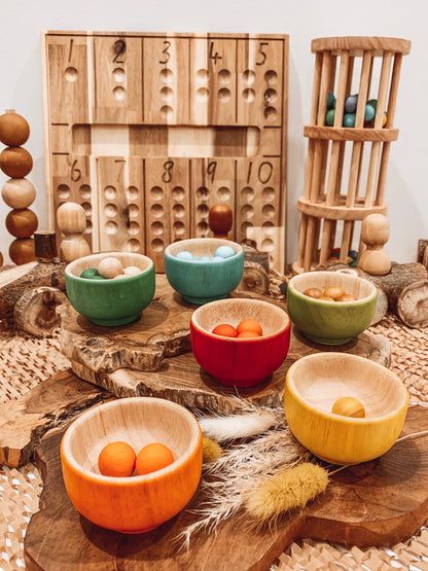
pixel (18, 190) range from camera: 84.8 cm.
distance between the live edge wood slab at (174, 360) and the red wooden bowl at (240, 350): 8.7 cm.
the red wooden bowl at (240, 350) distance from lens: 58.5 cm.
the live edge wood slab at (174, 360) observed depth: 65.3 cm.
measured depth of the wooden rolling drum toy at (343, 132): 81.7 cm.
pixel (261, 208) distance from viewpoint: 92.1 cm.
